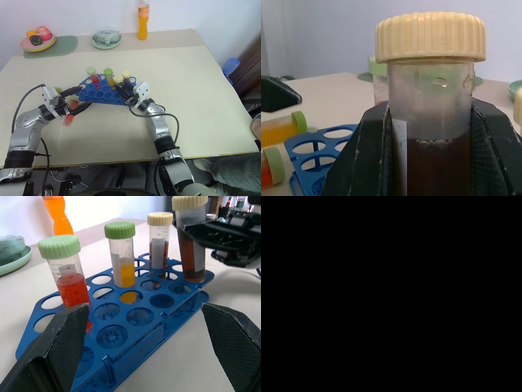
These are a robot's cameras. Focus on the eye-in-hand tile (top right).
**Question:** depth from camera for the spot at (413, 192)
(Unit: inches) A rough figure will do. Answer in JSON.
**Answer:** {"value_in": 3}

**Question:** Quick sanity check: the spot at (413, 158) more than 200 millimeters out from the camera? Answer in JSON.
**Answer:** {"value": false}

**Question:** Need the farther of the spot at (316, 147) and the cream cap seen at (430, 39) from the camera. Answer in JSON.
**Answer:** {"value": "spot at (316, 147)"}

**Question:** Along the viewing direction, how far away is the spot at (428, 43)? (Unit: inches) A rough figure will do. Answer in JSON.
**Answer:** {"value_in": 3}

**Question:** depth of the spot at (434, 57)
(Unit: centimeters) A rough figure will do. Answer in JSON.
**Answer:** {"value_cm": 7}

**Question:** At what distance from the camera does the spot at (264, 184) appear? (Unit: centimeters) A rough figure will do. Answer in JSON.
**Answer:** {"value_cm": 25}

